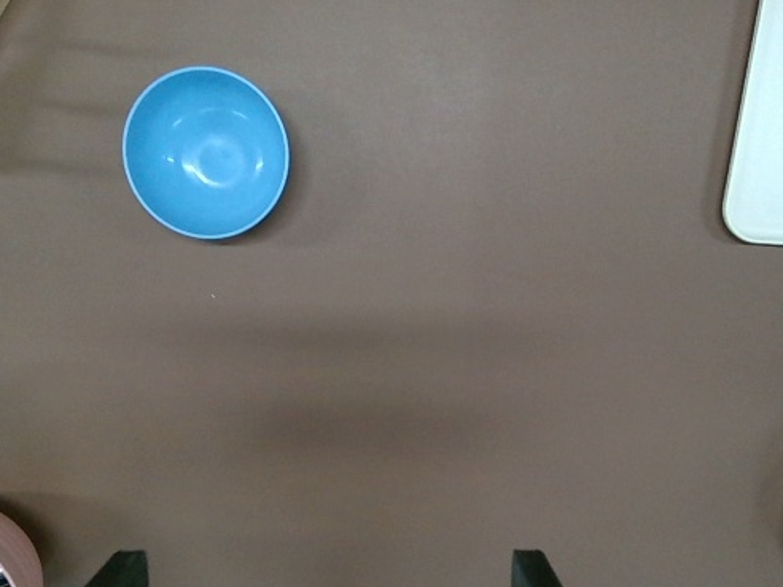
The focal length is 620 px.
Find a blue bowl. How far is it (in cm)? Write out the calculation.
Location: (204, 140)
Edges: (206, 67), (206, 237)
Size in the image = 237 − 67 = 170 px
Actual size ≈ 13.4 cm
Depth = focal length × actual size / size in the image = 620 × 13.4 / 170 = 48.9 cm
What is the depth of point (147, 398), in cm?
59.2
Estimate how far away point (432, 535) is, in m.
0.62
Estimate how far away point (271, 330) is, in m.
0.58
